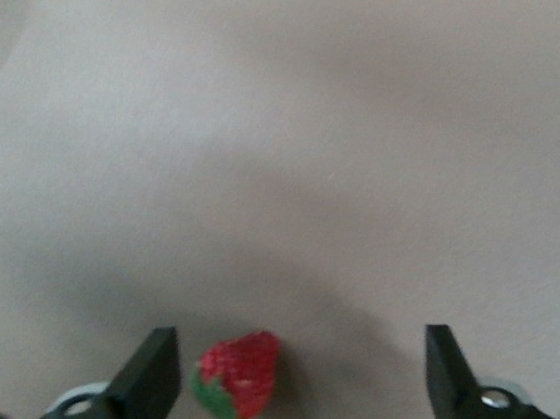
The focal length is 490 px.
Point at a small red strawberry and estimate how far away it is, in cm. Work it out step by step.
Location: (235, 374)
Edge pixels: (206, 408), (277, 338)
Apparent size = √((277 − 206)² + (408 − 338)²) = 100 px
Real size ≈ 3.9 cm
Distance = focal length × real size / apparent size = 490 × 3.9 / 100 = 19.1 cm
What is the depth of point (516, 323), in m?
0.194
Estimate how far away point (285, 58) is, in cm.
25.2
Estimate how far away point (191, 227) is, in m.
0.230
